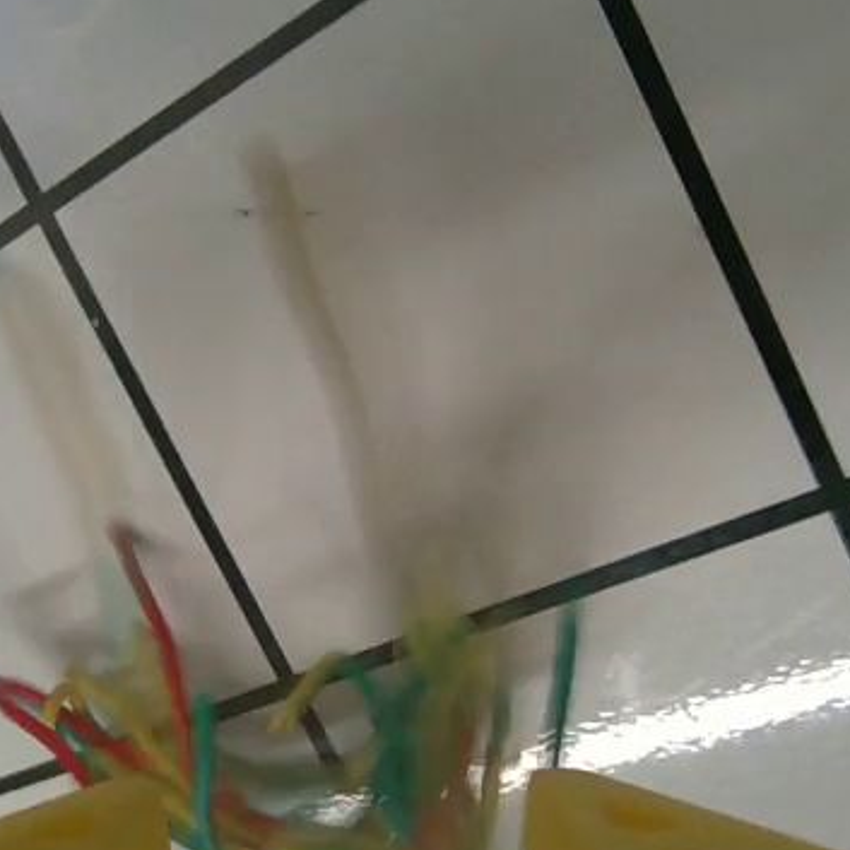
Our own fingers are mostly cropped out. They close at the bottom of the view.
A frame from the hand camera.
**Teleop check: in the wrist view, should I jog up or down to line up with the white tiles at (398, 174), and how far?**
I'd say 47 mm up.

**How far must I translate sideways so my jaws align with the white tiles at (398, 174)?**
I'd say 9 mm right.

